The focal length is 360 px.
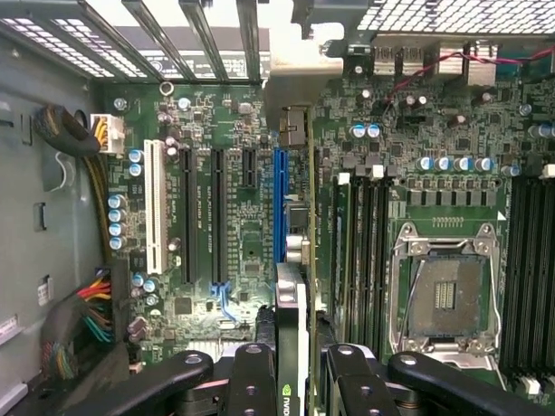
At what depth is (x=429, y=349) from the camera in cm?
24.7

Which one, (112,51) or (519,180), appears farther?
(519,180)

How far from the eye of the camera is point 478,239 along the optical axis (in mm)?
243

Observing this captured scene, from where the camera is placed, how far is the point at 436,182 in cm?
24.3

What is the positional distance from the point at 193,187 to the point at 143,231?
0.045m

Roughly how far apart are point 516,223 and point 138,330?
26.8 cm

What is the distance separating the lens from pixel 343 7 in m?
0.128

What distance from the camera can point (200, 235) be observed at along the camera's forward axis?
0.790 feet

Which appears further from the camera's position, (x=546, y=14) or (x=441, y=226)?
(x=441, y=226)

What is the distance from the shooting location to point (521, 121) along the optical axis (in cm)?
24.2

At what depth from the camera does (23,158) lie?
0.167 m

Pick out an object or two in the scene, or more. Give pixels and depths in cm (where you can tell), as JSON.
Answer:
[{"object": "gpu", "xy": [290, 302]}, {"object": "motherboard", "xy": [238, 233], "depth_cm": 24.2}]

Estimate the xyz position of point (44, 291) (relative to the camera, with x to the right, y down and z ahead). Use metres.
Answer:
(-0.121, 0.044, 0.182)

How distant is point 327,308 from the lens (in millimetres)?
247

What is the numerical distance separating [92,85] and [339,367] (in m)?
0.222

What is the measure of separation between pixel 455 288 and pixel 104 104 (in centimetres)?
26.9

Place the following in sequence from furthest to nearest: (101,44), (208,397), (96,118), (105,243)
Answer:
1. (105,243)
2. (96,118)
3. (101,44)
4. (208,397)

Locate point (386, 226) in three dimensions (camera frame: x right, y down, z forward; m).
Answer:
(0.073, 0.013, 0.240)
